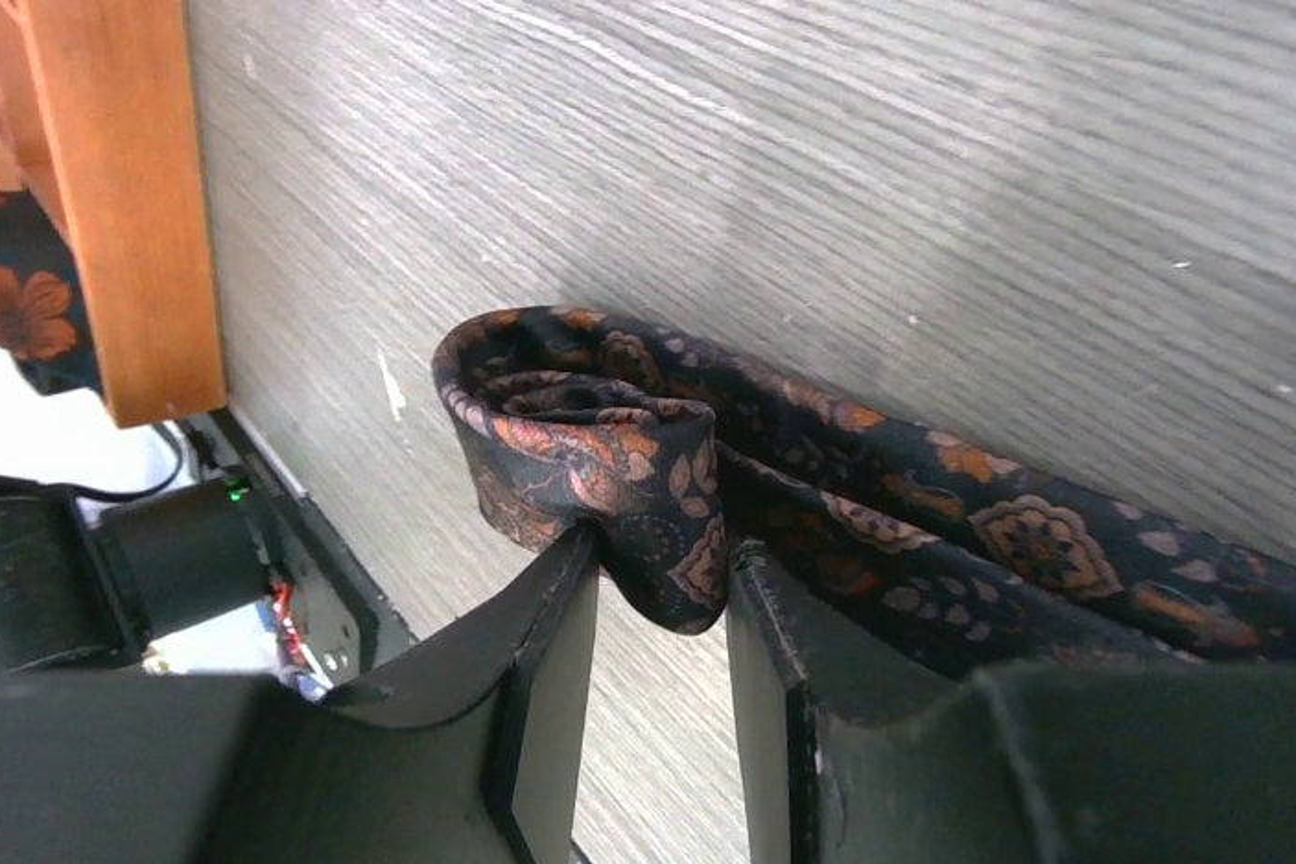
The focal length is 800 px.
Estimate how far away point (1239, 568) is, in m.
0.09
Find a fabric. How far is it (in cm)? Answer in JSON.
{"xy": [17, 253], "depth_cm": 31.5}
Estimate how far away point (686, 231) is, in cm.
14.6
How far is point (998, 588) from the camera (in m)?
0.11
